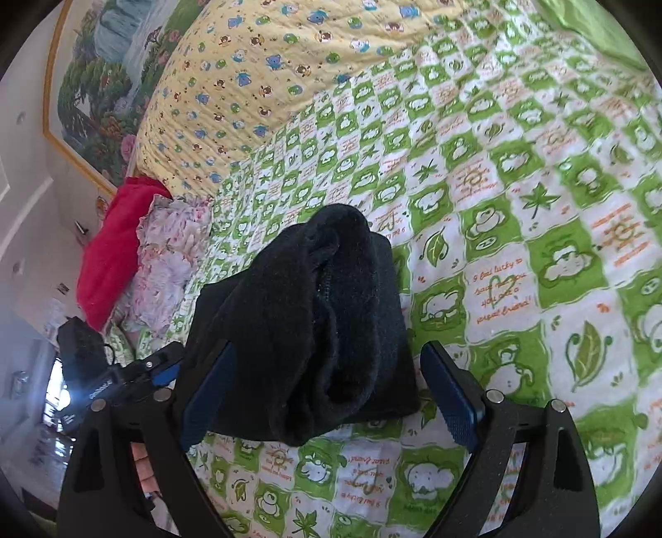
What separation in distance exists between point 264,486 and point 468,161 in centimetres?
31.2

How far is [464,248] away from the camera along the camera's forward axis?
14.4cm

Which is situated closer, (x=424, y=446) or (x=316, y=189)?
(x=424, y=446)

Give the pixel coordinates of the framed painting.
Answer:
[95,83]

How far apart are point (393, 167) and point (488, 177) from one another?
0.125m

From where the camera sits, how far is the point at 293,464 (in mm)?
145

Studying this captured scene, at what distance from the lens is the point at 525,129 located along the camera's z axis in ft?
0.443

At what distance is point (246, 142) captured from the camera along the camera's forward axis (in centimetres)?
54.5

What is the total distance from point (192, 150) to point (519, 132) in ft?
2.323

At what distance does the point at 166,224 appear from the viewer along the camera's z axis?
0.619 metres

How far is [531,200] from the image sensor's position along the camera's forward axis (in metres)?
0.115

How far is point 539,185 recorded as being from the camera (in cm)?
11.3

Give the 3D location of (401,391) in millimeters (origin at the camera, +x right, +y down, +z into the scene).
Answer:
(37, 60, 115)

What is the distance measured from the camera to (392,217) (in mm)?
211

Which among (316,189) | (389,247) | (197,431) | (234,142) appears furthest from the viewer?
(234,142)

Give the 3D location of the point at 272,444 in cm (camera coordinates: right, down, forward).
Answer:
(-4.6, 13.9, 16.7)

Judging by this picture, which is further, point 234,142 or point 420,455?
point 234,142

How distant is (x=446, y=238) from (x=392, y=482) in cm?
15.4
